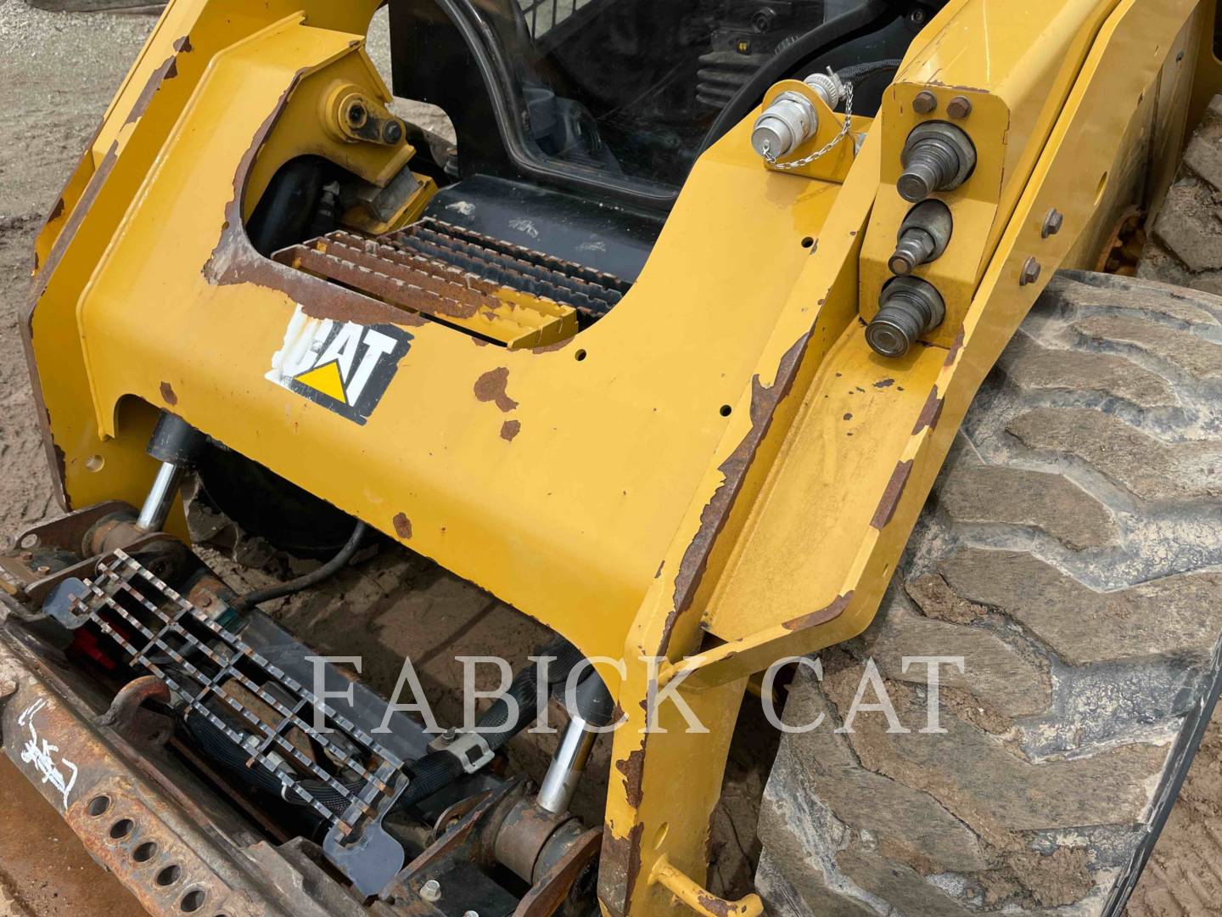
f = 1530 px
The distance from the camera to the chrome cylinder rod at column 566, row 767 is 1.6 m.
The metal chain has a depth from the camera of 1.5 m.
